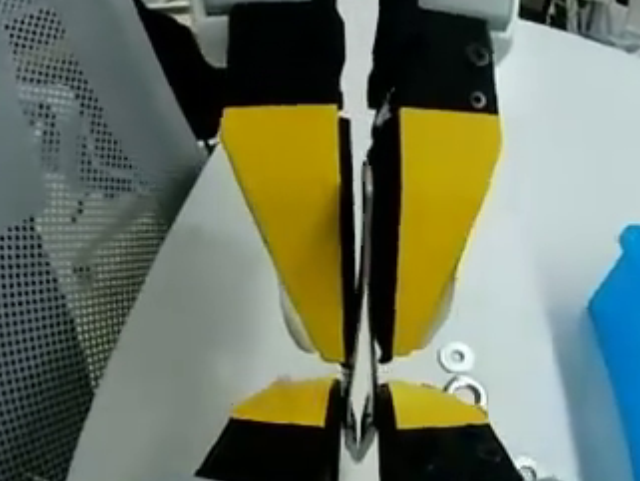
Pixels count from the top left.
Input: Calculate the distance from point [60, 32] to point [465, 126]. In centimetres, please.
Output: About 21.1 centimetres
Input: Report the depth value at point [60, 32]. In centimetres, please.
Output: About 17.1 centimetres
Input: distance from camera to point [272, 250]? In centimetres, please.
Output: About 7.3 centimetres
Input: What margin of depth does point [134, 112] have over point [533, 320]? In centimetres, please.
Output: About 3.0 centimetres
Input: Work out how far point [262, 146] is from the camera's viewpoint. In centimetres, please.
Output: About 7.0 centimetres
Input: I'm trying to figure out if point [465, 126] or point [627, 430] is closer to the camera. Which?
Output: Point [465, 126]
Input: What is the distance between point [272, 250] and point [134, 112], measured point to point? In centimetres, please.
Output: About 19.3 centimetres
